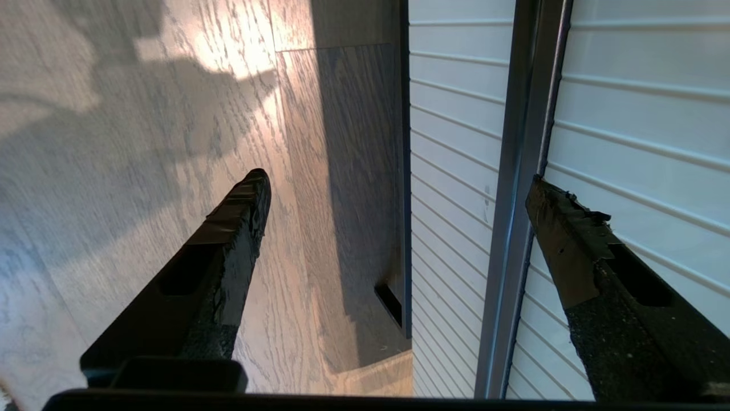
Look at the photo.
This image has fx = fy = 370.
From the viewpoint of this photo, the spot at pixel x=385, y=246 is 52.1 cm away.
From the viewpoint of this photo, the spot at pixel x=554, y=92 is 17.1 cm away.
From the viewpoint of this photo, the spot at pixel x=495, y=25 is 20.0 cm away.
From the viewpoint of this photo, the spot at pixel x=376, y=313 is 56.7 cm away.
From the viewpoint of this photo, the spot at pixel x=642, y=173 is 14.7 cm away.
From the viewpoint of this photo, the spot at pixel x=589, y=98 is 16.0 cm away.
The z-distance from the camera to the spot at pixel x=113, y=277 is 39.3 cm.
